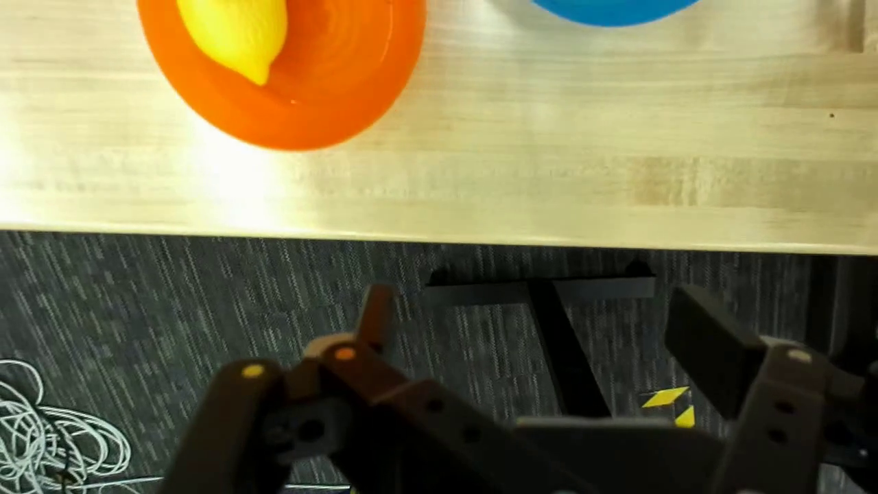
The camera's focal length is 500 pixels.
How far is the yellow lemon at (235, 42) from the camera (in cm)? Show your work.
Physical span ≈ 3.6 cm
Endpoints: (195, 42), (283, 42)
Apparent span = 283 - 195 = 88 px
Depth = focal length · physical span / apparent span = 500 · 3.6 / 88 = 20.5 cm
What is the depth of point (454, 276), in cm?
139.5
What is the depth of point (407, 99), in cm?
26.3
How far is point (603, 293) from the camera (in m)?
1.356
